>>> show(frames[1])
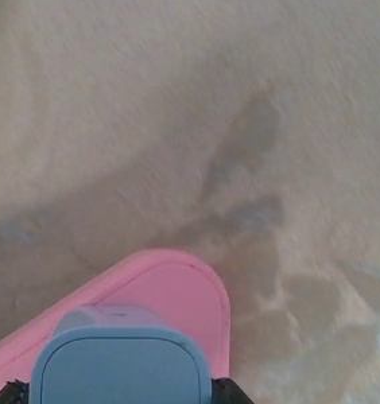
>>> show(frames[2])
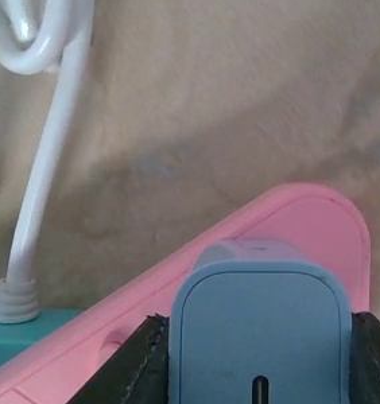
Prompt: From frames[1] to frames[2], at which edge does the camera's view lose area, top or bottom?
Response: top

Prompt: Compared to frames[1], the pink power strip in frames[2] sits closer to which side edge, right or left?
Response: right

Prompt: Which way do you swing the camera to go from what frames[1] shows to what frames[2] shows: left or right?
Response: left

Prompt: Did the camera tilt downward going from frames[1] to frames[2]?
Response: yes

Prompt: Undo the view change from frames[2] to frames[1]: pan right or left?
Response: left

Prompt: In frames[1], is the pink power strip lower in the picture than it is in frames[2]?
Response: yes

